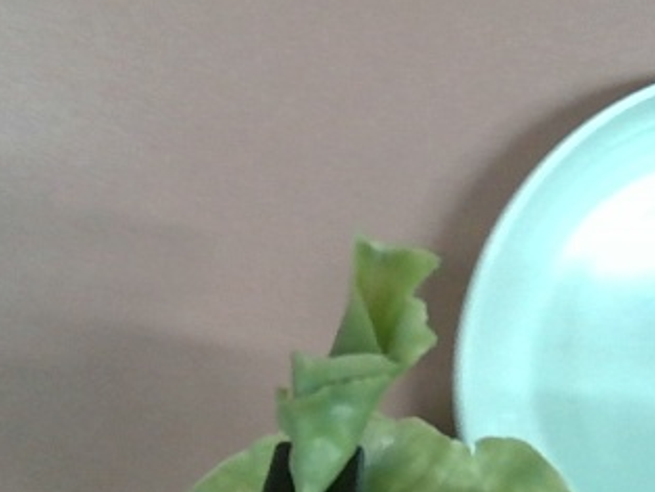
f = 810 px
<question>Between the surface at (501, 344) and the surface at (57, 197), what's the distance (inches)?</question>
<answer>5.9</answer>
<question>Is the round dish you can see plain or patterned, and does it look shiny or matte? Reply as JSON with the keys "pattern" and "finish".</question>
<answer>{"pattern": "plain", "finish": "shiny"}</answer>
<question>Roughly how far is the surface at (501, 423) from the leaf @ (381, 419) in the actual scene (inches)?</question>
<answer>4.4</answer>
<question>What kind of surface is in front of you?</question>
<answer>A plain pinkish-brown surface</answer>
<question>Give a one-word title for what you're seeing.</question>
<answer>Salad</answer>
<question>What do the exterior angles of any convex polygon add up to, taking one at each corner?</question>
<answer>360 degrees</answer>
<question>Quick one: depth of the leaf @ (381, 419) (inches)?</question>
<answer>6.3</answer>
